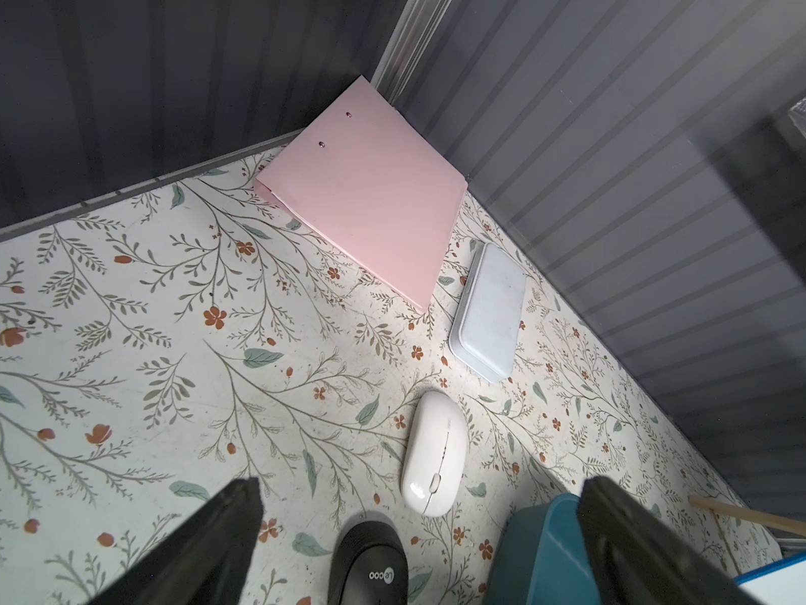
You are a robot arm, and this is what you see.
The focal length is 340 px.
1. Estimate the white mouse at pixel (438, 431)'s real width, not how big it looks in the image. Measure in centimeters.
5.9
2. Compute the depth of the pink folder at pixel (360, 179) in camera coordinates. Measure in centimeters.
45.2
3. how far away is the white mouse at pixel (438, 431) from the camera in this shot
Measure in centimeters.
33.2
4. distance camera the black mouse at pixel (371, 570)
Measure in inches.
9.8
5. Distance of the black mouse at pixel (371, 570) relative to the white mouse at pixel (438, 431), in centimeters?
11.9
